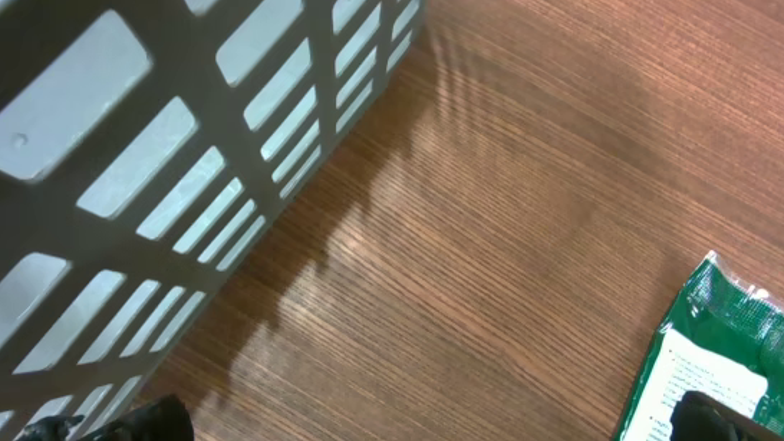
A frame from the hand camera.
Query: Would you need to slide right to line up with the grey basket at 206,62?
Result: No
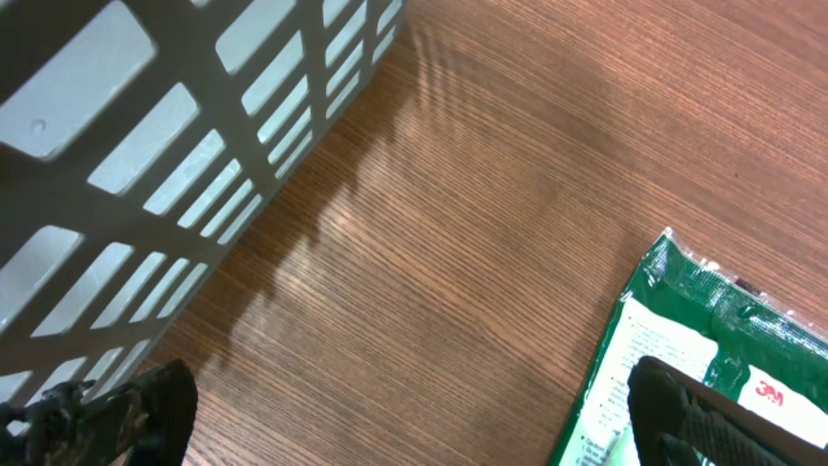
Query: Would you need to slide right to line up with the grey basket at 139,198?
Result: No
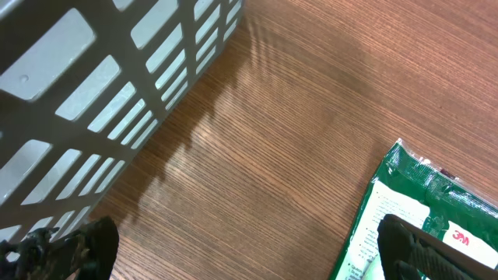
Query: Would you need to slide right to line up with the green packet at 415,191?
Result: Yes
